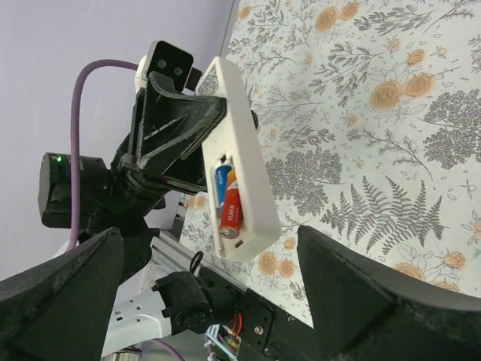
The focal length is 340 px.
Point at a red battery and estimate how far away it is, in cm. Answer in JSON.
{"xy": [230, 221], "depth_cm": 17.0}
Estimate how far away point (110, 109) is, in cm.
72.0
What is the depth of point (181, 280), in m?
0.539
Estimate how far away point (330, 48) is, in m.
0.530
